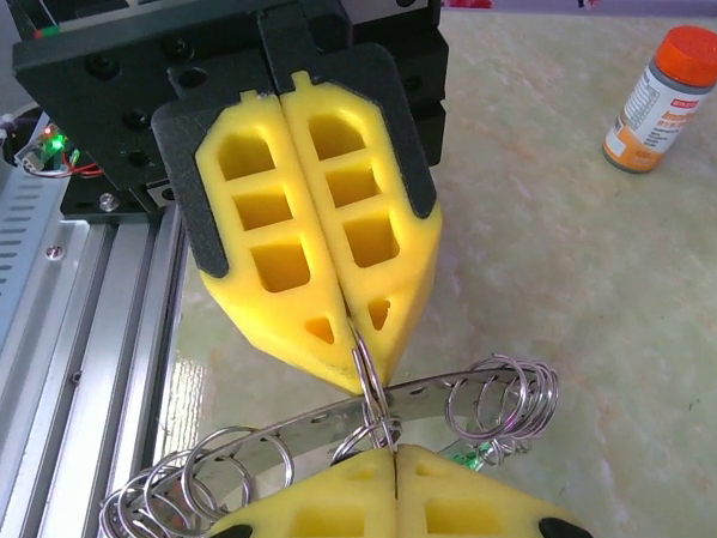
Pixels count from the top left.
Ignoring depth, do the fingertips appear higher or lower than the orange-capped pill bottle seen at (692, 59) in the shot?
The fingertips are lower in the shot.
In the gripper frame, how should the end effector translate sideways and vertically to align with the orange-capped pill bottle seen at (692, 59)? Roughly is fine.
You'd move 22 cm right and 8 cm up.
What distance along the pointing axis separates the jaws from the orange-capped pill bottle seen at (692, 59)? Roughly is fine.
Approx. 31 cm.
